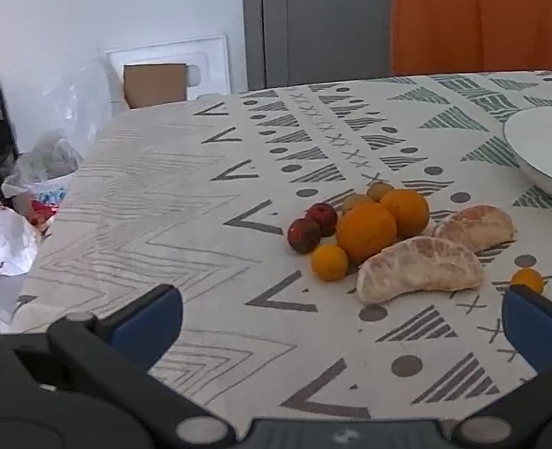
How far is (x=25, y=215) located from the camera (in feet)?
5.292

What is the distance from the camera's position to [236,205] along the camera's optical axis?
403 mm

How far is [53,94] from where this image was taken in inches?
62.33

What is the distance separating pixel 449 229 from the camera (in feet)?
1.111

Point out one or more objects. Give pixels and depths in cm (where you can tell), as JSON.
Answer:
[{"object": "lone kumquat", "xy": [526, 278]}, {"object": "orange chair", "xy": [487, 25], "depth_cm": 89.1}, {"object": "small mandarin", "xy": [329, 262], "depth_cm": 31.9}, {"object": "patterned cloth", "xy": [246, 208], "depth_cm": 39.6}]

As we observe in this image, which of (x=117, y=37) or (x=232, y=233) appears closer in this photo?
(x=232, y=233)

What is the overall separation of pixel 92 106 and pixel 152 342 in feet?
5.343

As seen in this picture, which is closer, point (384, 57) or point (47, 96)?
point (47, 96)

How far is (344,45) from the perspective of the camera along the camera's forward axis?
1.798 meters

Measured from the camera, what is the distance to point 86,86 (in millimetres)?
1551

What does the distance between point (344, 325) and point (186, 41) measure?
1.634m

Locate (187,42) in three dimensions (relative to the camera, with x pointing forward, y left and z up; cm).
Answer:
(170.0, 34.5, 66.3)

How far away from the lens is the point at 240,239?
0.368 metres

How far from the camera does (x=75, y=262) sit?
35.7 centimetres

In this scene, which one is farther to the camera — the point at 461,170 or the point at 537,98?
the point at 537,98

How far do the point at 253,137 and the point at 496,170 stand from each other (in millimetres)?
255

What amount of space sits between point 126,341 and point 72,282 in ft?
0.820

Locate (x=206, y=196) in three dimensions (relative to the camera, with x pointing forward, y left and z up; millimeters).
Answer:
(423, 61, 24)
